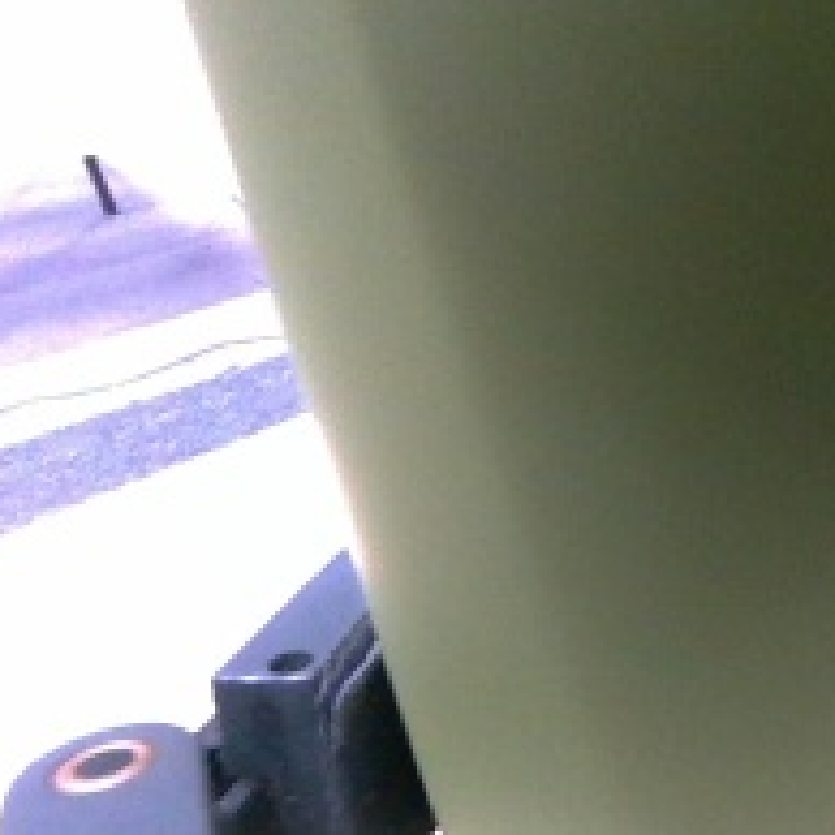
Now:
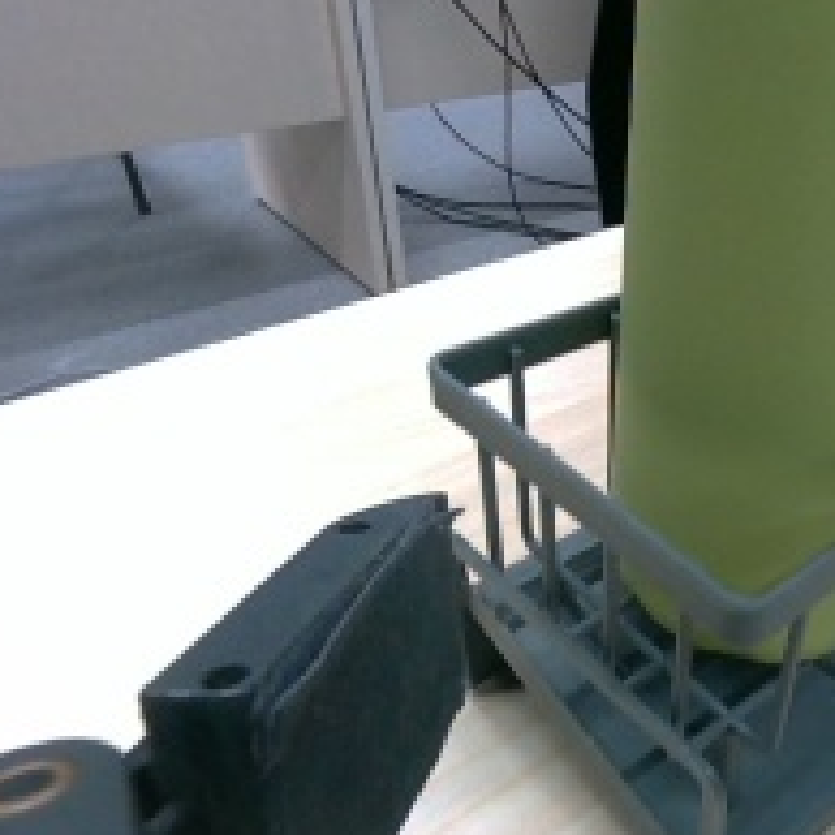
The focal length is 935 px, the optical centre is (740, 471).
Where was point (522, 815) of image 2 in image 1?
out of view
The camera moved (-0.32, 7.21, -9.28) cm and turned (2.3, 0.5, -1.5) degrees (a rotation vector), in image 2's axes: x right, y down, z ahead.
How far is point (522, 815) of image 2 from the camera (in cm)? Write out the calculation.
Same point in image 1: out of view, so can't triangulate
Depth ≈ 22.0 cm
